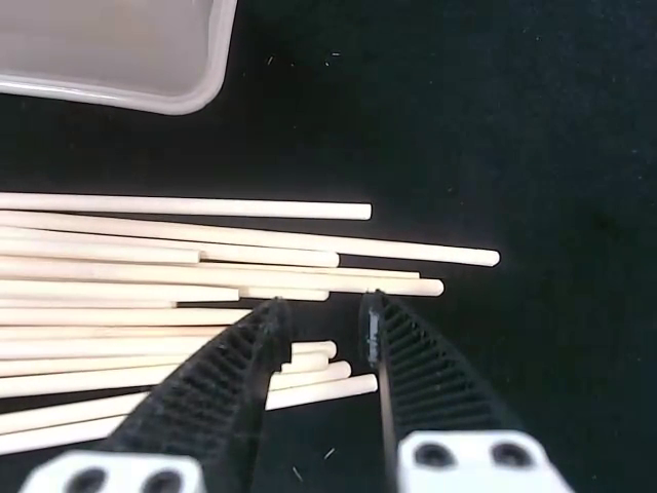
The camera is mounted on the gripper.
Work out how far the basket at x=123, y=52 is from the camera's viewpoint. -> Around 14.5 centimetres
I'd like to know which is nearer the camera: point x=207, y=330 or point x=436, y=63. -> Point x=207, y=330
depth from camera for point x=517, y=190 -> Around 17.7 centimetres
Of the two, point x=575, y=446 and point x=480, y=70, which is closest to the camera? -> Point x=575, y=446
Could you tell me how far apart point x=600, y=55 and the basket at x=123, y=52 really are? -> Around 18.3 centimetres
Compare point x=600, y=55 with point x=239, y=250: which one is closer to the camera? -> Point x=239, y=250
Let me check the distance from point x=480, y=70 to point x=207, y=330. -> Around 14.4 centimetres
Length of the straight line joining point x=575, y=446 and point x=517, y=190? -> Around 9.1 centimetres
